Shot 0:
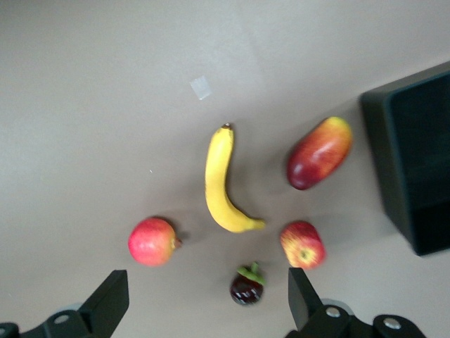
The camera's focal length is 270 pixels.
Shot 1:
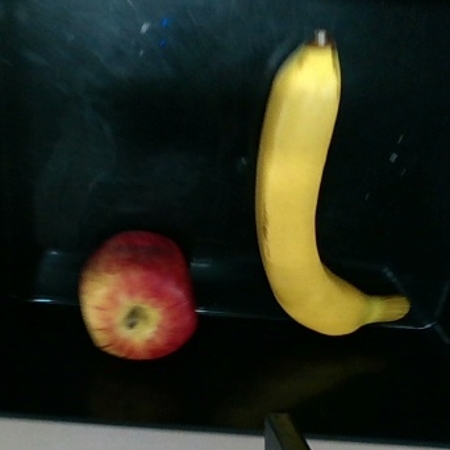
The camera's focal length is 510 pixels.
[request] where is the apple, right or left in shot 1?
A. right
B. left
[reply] B
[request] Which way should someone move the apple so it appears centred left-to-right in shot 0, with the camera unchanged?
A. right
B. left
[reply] B
